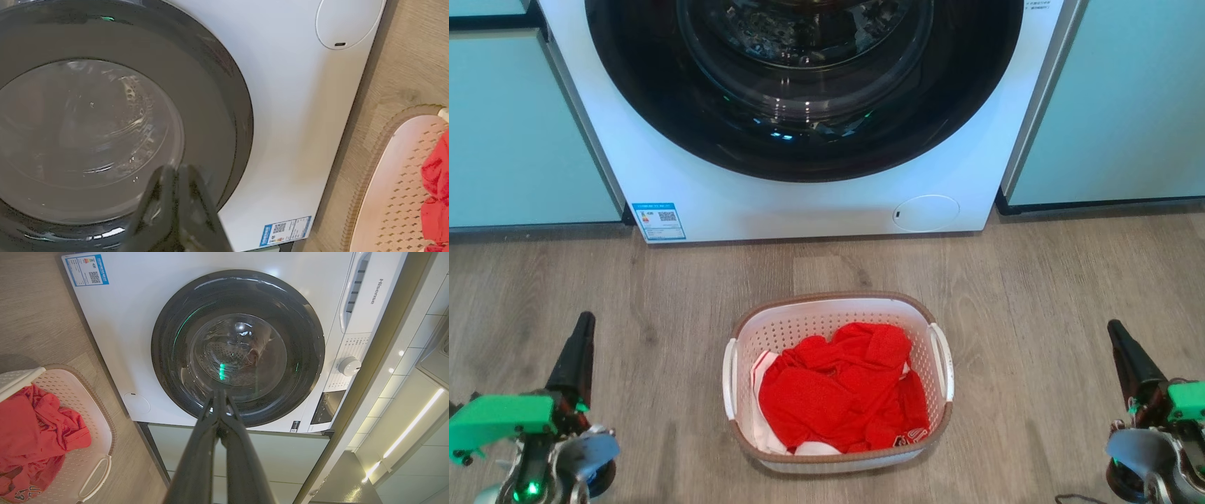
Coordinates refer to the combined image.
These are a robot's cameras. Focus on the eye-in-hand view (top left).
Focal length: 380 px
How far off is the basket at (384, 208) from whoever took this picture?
Around 20.3 in
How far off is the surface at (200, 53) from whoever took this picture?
Around 18.9 in
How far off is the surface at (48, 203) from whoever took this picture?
Around 22.8 in
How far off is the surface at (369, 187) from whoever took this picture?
Around 19.6 in
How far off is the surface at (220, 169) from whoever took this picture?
Around 23.8 in
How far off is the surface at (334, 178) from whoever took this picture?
Around 31.4 in
